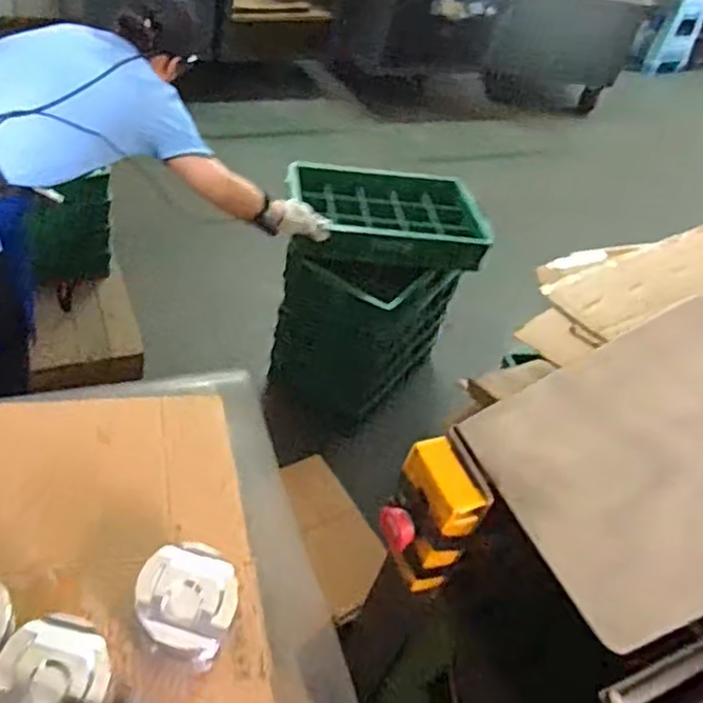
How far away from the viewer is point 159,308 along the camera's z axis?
1943 millimetres

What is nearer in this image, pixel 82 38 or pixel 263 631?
pixel 263 631

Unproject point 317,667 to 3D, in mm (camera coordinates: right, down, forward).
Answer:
(-36, 259, 611)

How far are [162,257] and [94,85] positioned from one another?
34.14 inches

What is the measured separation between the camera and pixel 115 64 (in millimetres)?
1107

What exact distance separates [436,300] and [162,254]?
82.0 centimetres

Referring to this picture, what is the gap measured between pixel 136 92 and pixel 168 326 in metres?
0.949

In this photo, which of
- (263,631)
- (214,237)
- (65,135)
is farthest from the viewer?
(214,237)

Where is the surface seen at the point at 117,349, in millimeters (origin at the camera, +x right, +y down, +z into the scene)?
(-663, -2, 1774)

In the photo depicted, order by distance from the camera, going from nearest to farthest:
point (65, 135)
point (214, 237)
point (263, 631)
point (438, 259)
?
point (263, 631) → point (65, 135) → point (438, 259) → point (214, 237)

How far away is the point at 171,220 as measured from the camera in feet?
6.112

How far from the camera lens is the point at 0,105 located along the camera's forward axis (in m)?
0.939

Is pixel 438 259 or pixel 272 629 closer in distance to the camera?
pixel 272 629

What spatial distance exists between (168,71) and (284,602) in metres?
1.103

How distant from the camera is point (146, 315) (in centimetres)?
194.1

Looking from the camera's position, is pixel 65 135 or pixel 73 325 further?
pixel 73 325

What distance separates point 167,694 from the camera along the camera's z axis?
56.0 centimetres

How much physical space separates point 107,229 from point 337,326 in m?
0.748

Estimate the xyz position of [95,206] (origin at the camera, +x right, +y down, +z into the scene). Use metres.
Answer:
(-0.748, -0.421, 1.752)

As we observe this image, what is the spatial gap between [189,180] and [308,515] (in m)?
0.940

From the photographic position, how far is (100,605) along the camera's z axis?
0.580 m

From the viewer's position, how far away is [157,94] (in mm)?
1160

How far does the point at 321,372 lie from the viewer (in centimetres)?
178.7
